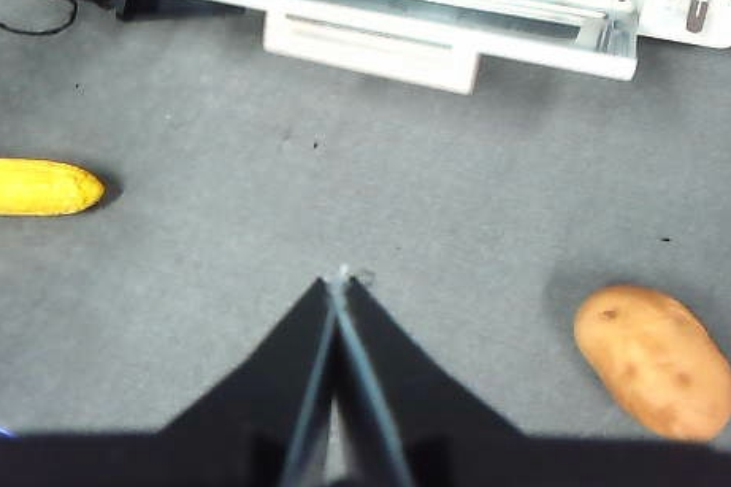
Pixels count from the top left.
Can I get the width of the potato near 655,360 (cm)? 6.2 cm
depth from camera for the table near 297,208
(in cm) 51.5 cm
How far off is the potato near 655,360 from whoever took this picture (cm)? 38.0 cm
